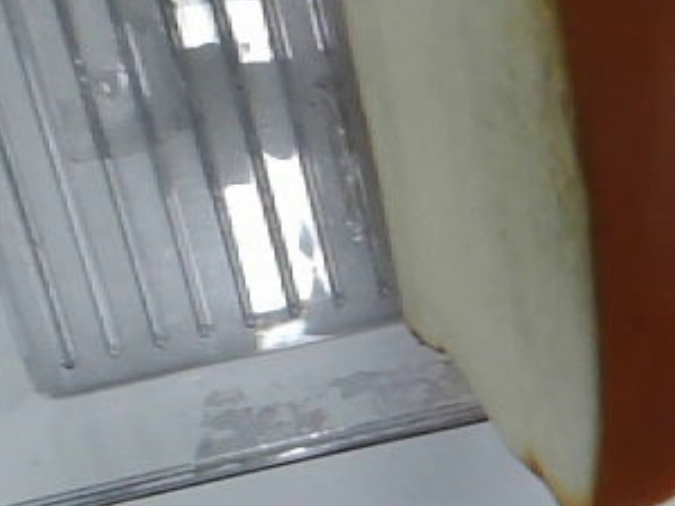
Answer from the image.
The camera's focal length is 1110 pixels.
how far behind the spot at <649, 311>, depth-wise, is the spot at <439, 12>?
38 millimetres, approximately.

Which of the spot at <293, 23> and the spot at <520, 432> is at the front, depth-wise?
The spot at <520, 432>, by the look of it.

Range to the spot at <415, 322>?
Around 251 millimetres.

